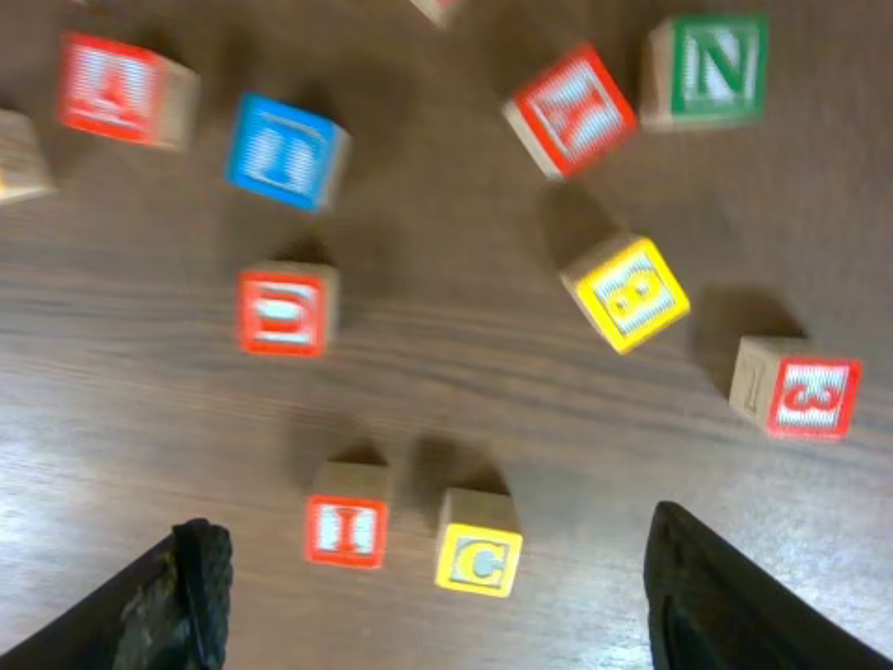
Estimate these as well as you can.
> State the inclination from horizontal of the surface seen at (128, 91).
0 degrees.
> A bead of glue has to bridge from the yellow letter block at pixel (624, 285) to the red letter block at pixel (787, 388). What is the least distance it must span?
4 centimetres.
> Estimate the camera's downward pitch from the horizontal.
76 degrees.
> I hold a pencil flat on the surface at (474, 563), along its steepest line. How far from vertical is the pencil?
89 degrees.
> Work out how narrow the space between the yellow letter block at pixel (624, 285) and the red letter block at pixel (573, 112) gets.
3 centimetres.
